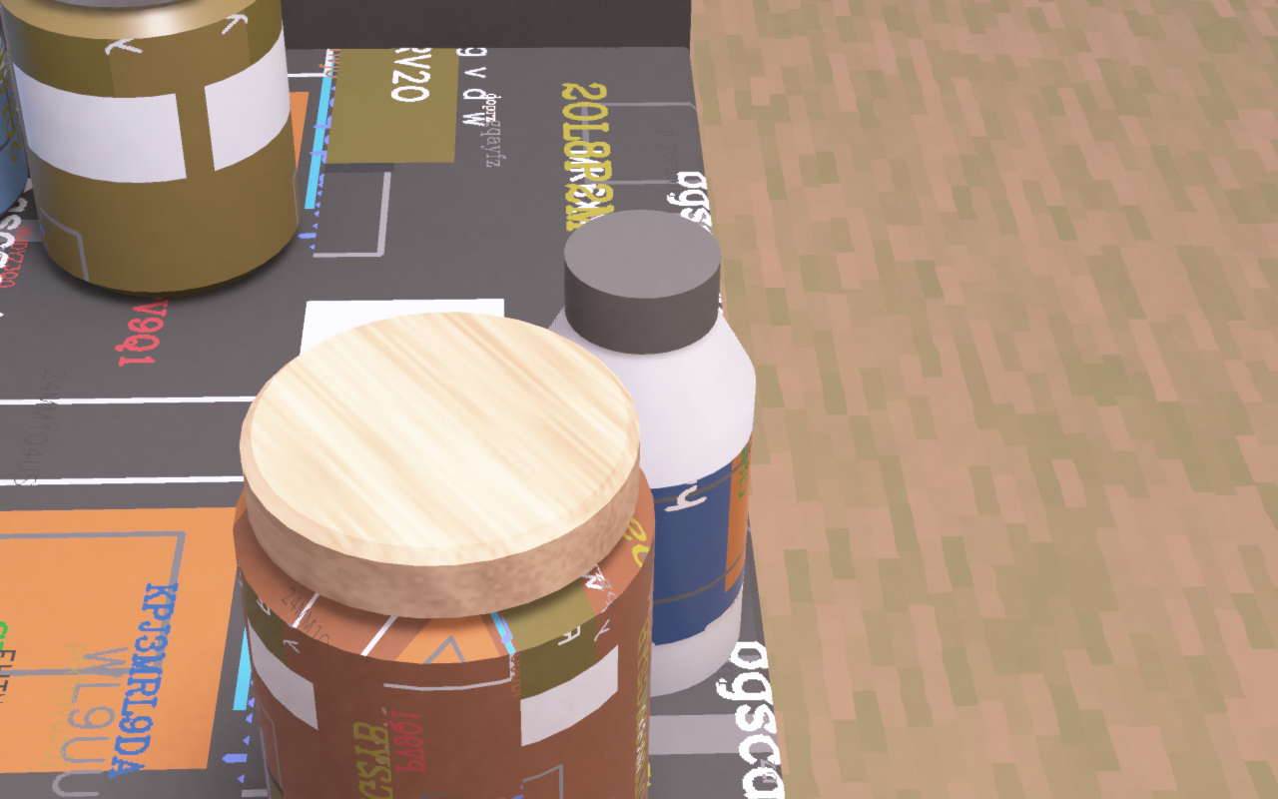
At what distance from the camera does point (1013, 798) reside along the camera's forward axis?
143.8 centimetres

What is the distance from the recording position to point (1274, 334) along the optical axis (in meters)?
1.859

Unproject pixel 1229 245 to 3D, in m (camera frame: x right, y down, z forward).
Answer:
(0.541, -0.141, 1.966)

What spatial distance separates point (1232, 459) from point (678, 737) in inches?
53.66

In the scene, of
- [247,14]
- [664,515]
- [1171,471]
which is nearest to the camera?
[664,515]

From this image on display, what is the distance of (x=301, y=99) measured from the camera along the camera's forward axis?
0.643 m

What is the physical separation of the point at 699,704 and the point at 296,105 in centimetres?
26.9

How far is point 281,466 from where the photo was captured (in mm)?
340

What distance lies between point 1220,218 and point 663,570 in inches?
65.89

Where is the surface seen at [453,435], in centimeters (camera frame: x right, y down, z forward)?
(-3.0, 0.6, 34.7)

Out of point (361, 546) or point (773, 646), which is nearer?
point (361, 546)

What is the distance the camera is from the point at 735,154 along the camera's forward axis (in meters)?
2.076

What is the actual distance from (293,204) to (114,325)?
0.188 feet

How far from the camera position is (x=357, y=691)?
1.120 feet

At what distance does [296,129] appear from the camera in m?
0.630

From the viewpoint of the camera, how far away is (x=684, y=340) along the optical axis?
1.335 feet

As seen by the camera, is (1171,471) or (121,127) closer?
(121,127)
